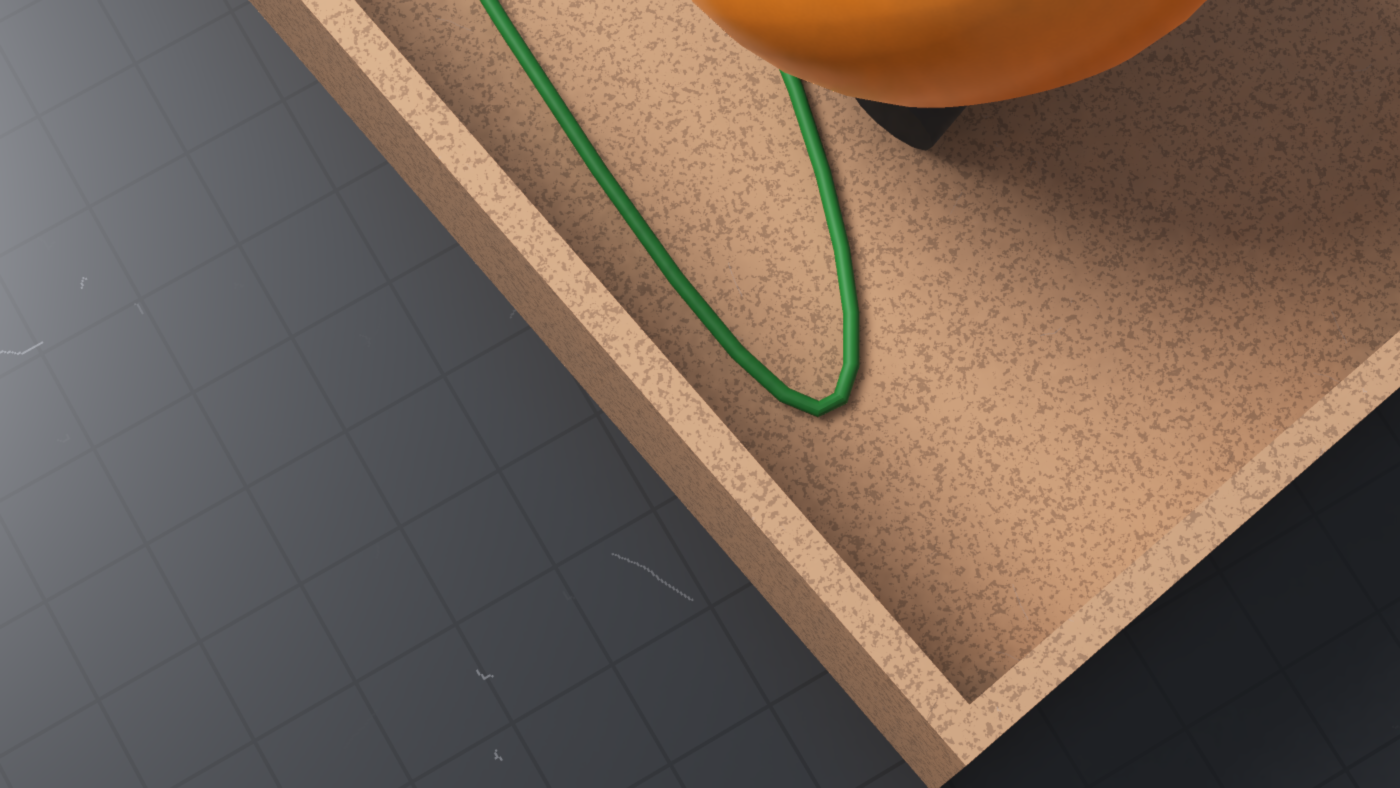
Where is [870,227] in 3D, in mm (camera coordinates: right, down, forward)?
(40, -39, 609)

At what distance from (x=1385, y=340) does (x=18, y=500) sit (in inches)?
12.46

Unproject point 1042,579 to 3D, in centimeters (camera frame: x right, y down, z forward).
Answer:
(7.7, 4.2, 59.1)

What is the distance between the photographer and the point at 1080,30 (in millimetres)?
501

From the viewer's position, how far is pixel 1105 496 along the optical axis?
0.59 meters

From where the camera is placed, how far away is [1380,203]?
61.1 cm

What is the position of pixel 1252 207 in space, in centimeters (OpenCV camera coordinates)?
(12.9, -4.4, 61.0)

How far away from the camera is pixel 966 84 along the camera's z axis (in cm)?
51.4

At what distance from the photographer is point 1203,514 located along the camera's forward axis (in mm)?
522

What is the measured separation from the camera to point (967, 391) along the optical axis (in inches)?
23.66

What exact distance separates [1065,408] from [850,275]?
0.06m

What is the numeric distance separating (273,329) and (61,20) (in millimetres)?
93

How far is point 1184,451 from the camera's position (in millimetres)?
598

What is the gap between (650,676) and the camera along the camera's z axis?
59.0 centimetres

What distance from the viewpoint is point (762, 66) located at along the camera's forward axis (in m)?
0.62

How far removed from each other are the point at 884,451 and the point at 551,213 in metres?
0.10
